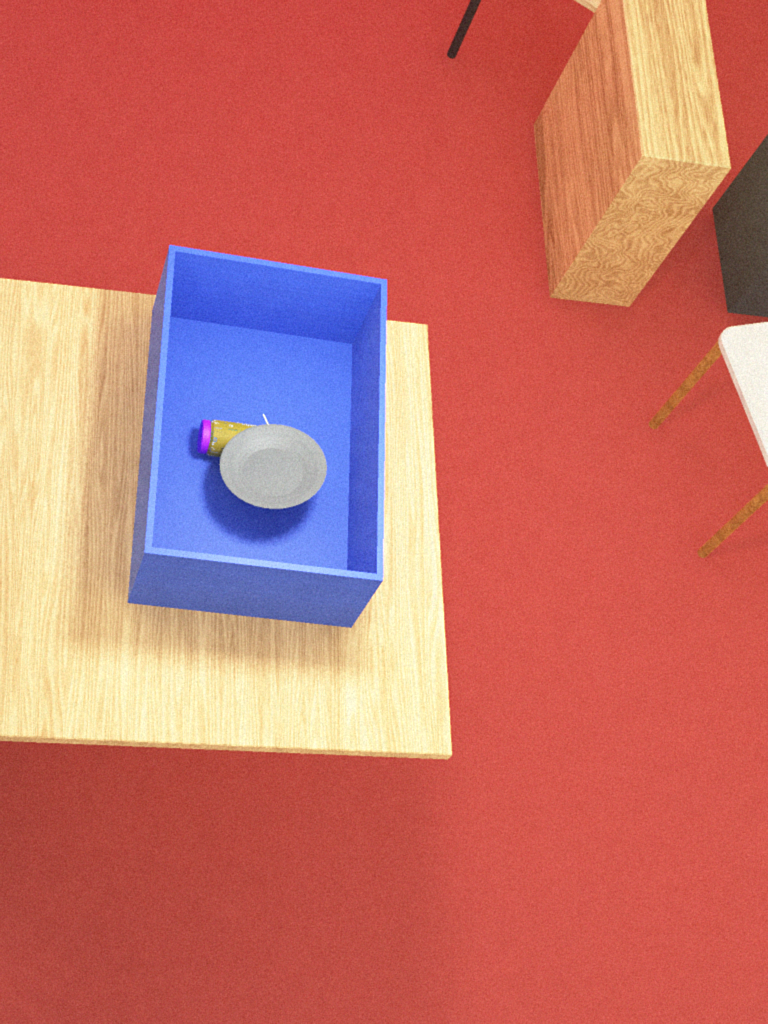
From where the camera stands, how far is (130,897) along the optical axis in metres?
3.597

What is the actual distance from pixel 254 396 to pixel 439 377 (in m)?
1.291

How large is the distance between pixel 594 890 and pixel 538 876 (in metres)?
0.138

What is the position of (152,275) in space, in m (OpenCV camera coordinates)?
(-0.589, -0.602, 4.271)

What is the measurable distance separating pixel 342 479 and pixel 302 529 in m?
0.134

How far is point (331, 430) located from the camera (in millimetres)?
3157

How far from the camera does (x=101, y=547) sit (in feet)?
9.641

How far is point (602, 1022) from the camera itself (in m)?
3.753

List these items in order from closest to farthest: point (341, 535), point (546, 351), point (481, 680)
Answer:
1. point (341, 535)
2. point (481, 680)
3. point (546, 351)

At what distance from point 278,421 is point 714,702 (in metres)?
1.591

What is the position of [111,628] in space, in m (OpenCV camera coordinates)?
(-0.468, 0.200, 2.880)

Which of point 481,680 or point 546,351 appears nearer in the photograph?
point 481,680

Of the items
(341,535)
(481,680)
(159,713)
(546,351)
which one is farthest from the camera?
(546,351)

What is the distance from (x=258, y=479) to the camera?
298.5 cm

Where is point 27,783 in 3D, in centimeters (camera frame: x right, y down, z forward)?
(-77.4, 58.9, 364.3)

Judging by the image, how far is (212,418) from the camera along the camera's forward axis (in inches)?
122.09

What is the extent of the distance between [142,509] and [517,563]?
1543 millimetres

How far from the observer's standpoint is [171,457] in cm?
304.5

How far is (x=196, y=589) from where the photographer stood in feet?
9.351

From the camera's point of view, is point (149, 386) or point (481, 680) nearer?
point (149, 386)

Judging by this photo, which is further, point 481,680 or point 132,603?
point 481,680

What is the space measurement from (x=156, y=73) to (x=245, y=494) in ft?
6.581

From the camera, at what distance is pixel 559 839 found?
391.1cm
